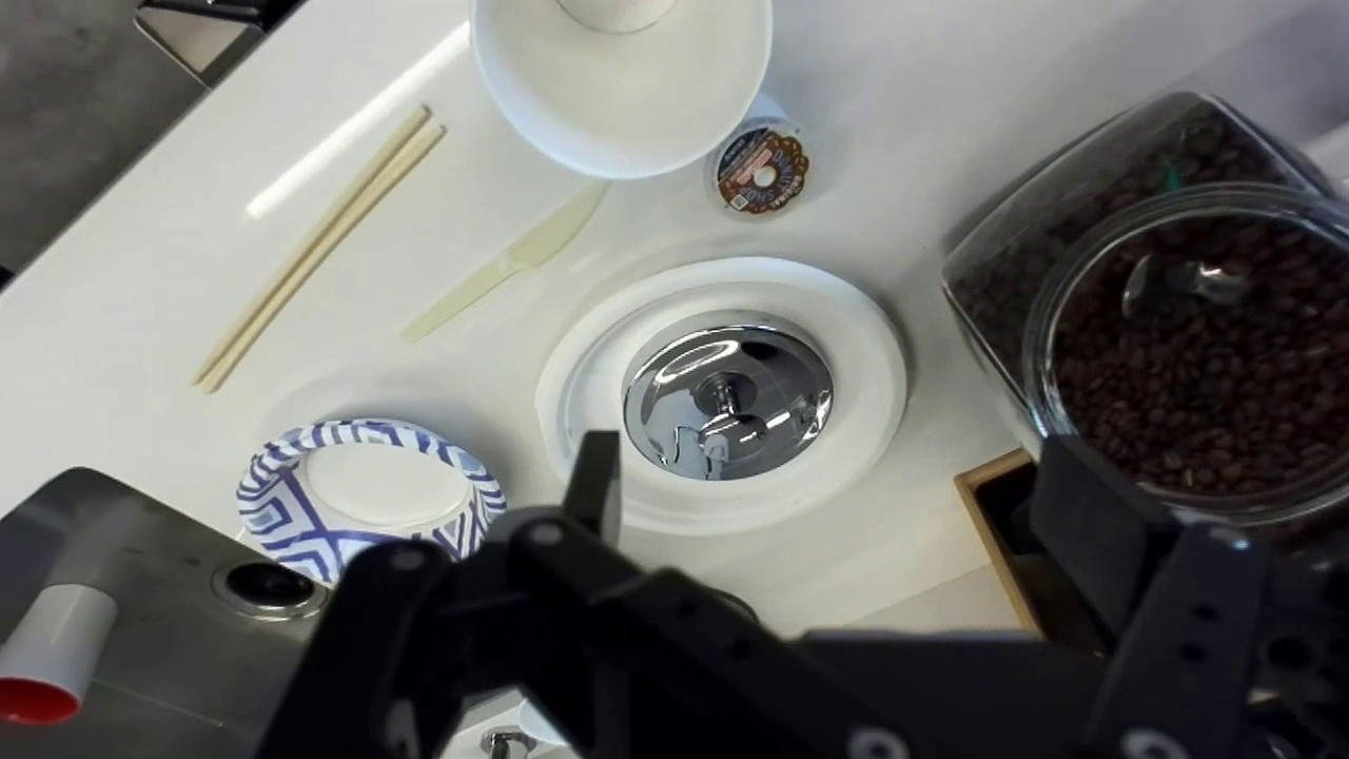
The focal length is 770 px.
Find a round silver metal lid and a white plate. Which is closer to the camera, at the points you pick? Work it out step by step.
Round silver metal lid: pixel (728, 399), depth ≈ 47.7 cm
White plate: pixel (677, 504), depth ≈ 53.5 cm
Compare the depths: 47.7 < 53.5
Closer to the camera: round silver metal lid
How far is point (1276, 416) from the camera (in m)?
0.334
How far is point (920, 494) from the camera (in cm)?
56.5
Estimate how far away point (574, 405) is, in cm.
46.1
